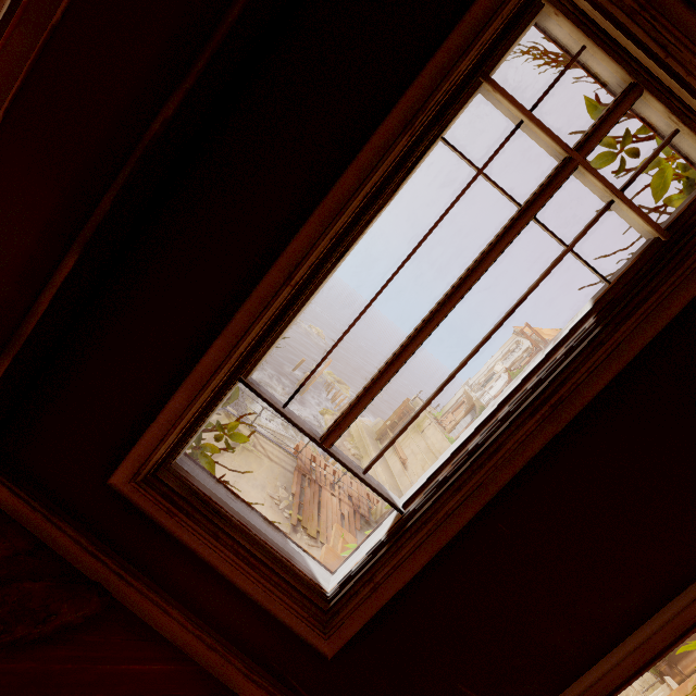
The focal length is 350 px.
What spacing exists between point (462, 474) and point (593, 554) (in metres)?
0.67

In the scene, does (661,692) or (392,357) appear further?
(661,692)

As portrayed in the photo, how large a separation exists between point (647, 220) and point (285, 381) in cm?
4271

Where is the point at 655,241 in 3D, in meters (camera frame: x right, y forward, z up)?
(1.25, 1.41, 0.43)

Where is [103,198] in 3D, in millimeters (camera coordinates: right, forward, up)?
(-855, 1219, 524)

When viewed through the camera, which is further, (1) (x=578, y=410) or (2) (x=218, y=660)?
(2) (x=218, y=660)

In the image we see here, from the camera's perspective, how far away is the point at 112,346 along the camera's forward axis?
5.05ft

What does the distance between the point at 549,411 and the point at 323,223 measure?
116 cm

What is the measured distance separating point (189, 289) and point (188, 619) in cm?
156

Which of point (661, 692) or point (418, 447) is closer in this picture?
point (661, 692)

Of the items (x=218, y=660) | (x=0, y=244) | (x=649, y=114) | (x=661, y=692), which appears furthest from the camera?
(x=661, y=692)

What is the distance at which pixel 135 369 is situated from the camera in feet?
5.08

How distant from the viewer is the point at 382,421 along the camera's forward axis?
45.0 meters

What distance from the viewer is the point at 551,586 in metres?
1.54

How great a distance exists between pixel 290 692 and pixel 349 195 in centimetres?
233

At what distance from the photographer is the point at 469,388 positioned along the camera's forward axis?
38.1 m

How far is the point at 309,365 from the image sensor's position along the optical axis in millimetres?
55750

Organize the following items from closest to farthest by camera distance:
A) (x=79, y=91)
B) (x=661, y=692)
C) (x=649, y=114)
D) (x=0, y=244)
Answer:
(x=79, y=91) < (x=0, y=244) < (x=649, y=114) < (x=661, y=692)

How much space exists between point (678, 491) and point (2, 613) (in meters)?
2.74

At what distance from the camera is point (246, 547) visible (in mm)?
1635

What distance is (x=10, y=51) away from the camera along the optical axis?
2.62m

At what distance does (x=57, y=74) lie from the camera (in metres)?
1.18

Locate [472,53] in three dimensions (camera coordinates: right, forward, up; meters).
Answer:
(0.45, 1.25, 1.05)
